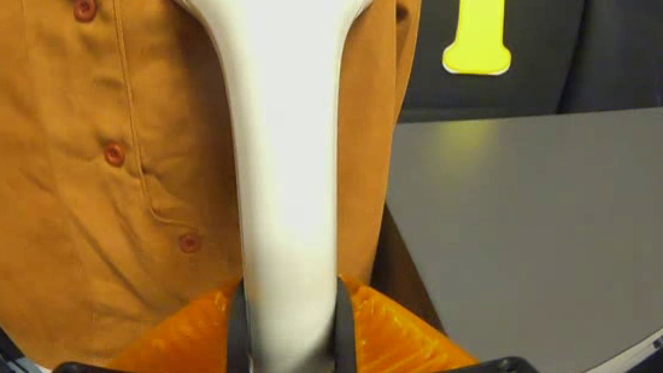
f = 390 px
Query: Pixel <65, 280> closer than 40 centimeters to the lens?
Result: Yes.
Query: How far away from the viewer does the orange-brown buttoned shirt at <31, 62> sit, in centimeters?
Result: 16.9 centimeters.
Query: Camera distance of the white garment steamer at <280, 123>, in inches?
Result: 4.7 inches.
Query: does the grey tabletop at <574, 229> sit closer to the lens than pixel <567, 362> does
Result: No.
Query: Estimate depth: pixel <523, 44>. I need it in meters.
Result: 0.728 meters.
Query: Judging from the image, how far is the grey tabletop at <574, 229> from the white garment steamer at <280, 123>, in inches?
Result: 8.9 inches.
